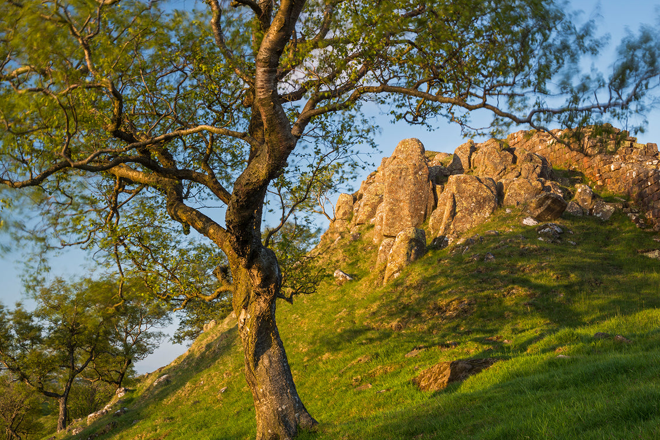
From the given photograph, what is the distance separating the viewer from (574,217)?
1203 inches

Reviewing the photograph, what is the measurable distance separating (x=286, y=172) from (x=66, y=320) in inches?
1391

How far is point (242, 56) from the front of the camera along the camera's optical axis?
14707 millimetres

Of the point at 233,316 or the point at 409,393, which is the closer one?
the point at 409,393

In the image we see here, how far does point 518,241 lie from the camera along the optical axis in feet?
91.5

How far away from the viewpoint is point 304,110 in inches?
518

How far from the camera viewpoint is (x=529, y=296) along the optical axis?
2223 cm

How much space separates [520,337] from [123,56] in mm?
16330

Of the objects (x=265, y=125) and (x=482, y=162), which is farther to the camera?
(x=482, y=162)

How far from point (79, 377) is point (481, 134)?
5355cm

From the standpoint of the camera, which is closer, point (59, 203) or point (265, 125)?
point (265, 125)

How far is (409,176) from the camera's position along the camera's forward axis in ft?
124

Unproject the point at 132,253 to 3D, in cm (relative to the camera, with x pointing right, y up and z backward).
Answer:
(-712, -123, -1641)

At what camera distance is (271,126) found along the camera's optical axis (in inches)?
414

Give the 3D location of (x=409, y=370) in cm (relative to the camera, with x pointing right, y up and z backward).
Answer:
(302, -572, -1672)

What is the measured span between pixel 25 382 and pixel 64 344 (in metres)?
5.51

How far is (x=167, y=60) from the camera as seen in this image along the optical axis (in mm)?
14316

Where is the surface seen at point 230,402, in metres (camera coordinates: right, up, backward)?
(-5.21, -9.65, -23.82)

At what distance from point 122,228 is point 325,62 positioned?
9398 mm

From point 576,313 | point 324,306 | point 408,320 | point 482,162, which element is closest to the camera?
point 576,313

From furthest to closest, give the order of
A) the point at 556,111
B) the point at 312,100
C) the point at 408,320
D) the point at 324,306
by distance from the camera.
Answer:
the point at 324,306
the point at 408,320
the point at 312,100
the point at 556,111

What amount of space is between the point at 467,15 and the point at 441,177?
29.9m

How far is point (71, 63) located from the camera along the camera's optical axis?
1063 centimetres
